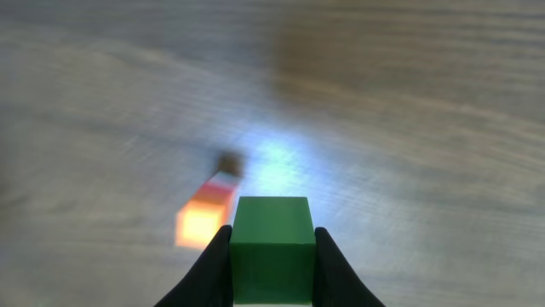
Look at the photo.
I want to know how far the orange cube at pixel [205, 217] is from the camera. approx. 20.1 cm
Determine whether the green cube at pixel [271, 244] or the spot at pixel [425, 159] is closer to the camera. the green cube at pixel [271, 244]
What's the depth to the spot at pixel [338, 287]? approx. 6.7 cm
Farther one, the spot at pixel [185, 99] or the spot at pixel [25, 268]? the spot at pixel [25, 268]
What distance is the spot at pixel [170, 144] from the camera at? approx. 25.1 cm
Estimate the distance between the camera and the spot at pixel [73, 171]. approx. 26.6 cm
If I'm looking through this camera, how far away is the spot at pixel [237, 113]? approx. 24.0 cm
